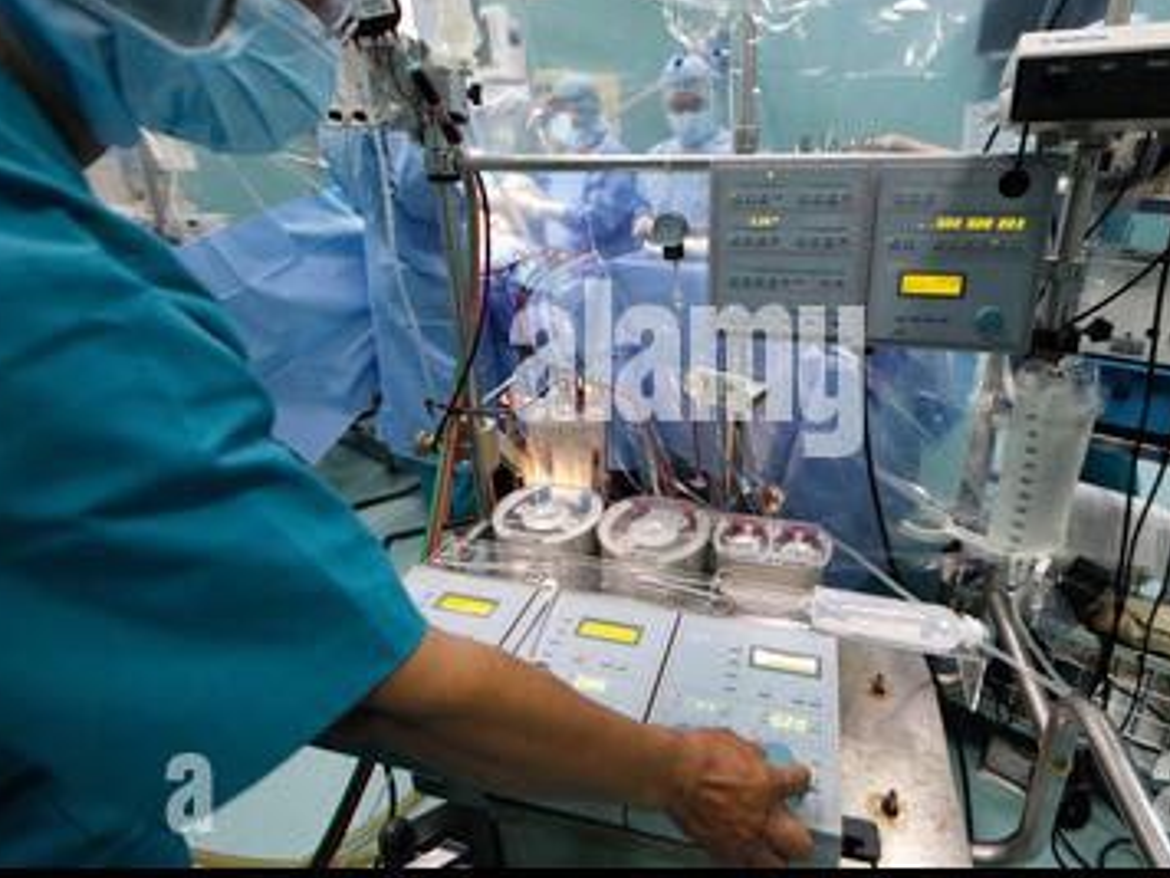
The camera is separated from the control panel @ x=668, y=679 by seventy-two centimetres.
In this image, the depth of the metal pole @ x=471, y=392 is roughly one hundred three centimetres.
